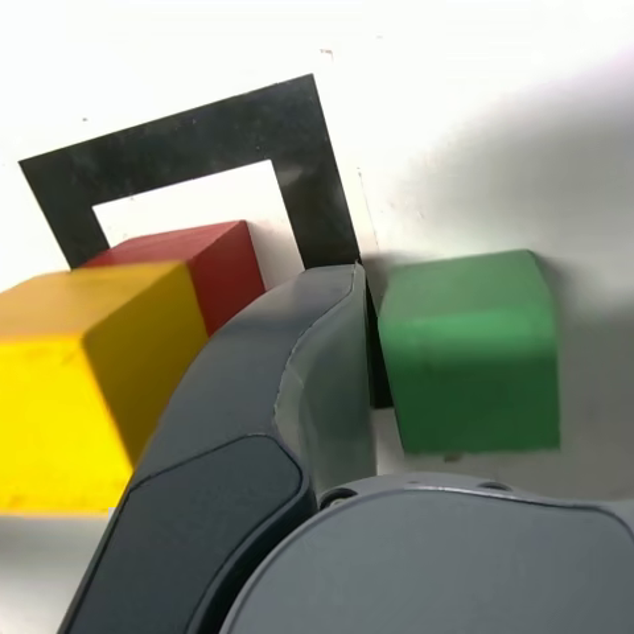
Prompt: Mirror the photo across its vertical centre line. From the red cube located at (217, 251), which way is the yellow cube located at (61, 370) now, left or right?
Response: Right.

Prompt: If the yellow cube located at (61, 370) were picked up and set down right beside the red cube located at (217, 251), would it have moved mostly toward the camera or away from the camera?
Response: Away from the camera.

Prompt: Suppose a gust pushed the red cube located at (217, 251) rightward in the camera's view. Would that bring it nearer to the yellow cube located at (61, 370) side to side?
Response: No.

Prompt: Starting at the camera, which would the arm touch after the longer straight move, the red cube located at (217, 251) or the yellow cube located at (61, 370)?
Response: The red cube.

Prompt: For a loop over y counting up from 0 in top-left-origin pixel coordinates, which is reached first, the red cube located at (217, 251) or the yellow cube located at (61, 370)?
Response: The red cube.

